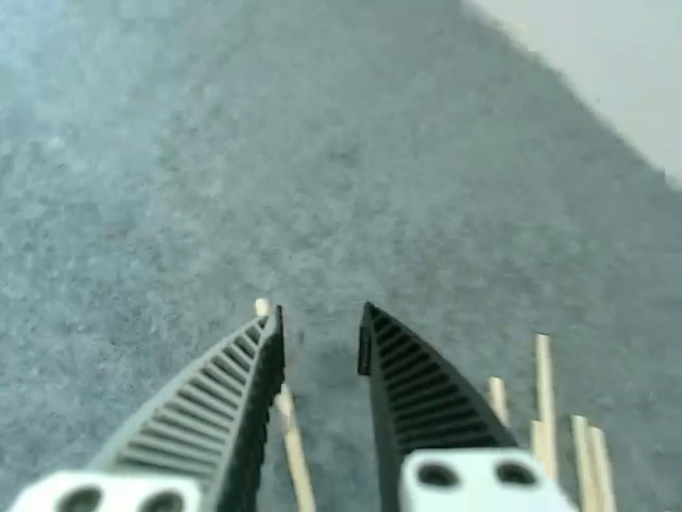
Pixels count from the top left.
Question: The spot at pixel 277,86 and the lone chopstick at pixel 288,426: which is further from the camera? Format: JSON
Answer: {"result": "spot at pixel 277,86"}

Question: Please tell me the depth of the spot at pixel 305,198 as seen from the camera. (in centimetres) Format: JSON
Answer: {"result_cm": 23.2}

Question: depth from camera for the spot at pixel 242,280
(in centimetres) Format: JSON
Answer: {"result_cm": 20.9}

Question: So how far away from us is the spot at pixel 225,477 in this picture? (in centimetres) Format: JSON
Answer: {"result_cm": 7.7}

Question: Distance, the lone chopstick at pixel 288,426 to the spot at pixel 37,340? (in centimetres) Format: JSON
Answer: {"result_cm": 9.7}

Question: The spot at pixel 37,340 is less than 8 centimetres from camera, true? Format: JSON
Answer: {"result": false}

